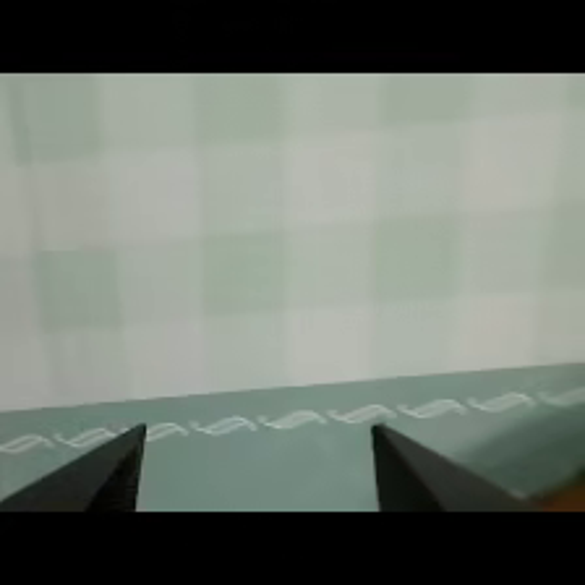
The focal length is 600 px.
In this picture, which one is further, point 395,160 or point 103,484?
point 395,160

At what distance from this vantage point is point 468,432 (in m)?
0.330

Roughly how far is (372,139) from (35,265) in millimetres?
174

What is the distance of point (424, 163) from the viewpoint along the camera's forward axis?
284mm

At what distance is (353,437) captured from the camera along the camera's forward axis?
0.329 meters

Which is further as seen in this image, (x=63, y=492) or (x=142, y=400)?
(x=142, y=400)

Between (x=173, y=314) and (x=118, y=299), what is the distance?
2.9 centimetres

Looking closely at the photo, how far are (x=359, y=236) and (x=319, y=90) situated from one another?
7.1 centimetres

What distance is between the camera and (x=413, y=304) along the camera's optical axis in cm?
30.8

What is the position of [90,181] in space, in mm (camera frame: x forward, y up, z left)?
(284, 68, 78)

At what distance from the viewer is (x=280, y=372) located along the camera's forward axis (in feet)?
1.045

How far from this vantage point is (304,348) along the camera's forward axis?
0.315m

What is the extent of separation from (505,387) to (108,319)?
0.702 feet

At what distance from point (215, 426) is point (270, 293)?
8.0 centimetres

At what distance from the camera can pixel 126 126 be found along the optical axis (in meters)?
0.276

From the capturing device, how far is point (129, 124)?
0.904 ft

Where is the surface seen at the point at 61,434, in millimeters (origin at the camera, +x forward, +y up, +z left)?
(323, -59, 104)

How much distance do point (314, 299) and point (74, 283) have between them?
4.78 inches

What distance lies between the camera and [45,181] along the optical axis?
0.284m

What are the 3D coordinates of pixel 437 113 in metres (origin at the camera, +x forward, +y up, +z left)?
(0.276, 0.097, -0.084)
